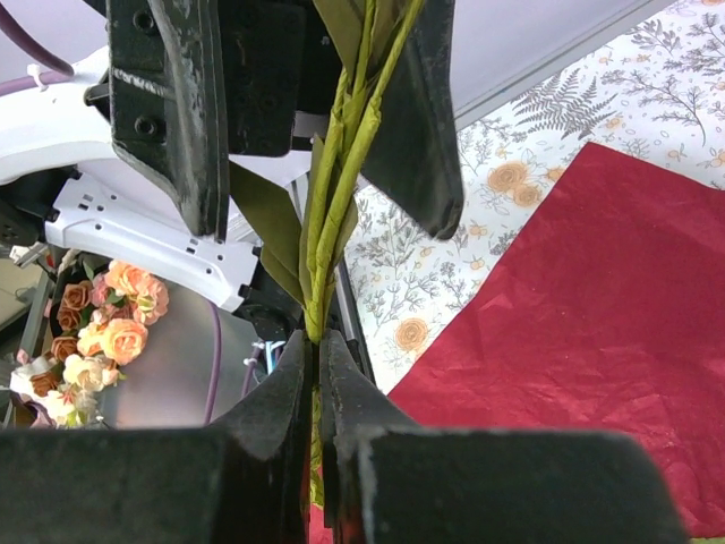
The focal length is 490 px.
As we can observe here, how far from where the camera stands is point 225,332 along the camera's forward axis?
27.61 inches

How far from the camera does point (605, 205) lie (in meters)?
0.489

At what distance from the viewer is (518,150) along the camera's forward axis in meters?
0.612

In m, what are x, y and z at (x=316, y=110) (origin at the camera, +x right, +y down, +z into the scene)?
(-0.017, -0.058, 0.175)

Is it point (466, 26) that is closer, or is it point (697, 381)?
point (697, 381)

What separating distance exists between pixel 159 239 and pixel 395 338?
0.902ft

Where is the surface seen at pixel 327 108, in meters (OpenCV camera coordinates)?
(-0.013, -0.059, 0.175)

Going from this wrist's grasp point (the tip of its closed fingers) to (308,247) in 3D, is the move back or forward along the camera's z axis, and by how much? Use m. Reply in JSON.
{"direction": "back", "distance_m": 0.031}

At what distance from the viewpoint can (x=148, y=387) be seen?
72.8 centimetres

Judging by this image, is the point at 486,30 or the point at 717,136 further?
the point at 486,30

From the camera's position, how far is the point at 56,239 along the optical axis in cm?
42.3

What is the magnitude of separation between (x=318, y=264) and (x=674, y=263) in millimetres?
427

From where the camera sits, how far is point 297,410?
0.276 feet

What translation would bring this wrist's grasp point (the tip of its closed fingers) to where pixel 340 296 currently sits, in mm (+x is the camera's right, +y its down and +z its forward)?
(-16, 11, 482)

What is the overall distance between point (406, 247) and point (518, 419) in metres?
0.253

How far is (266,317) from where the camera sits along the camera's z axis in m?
0.495

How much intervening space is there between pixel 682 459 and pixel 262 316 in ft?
1.208

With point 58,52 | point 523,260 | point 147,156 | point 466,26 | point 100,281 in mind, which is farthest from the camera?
point 100,281

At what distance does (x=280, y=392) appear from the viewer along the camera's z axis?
0.299 feet

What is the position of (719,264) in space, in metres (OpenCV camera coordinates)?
(0.294, -0.006, 0.428)

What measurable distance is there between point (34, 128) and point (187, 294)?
1.651 feet

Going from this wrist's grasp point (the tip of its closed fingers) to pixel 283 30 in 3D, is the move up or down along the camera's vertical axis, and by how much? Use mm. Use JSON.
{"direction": "up", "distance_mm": 93}

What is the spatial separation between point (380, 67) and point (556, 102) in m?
0.585

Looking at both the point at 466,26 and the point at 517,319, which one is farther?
the point at 466,26

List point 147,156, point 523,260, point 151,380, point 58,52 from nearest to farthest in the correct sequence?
point 147,156, point 523,260, point 58,52, point 151,380

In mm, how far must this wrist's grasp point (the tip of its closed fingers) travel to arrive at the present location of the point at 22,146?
319

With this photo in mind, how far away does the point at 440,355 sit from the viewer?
512mm
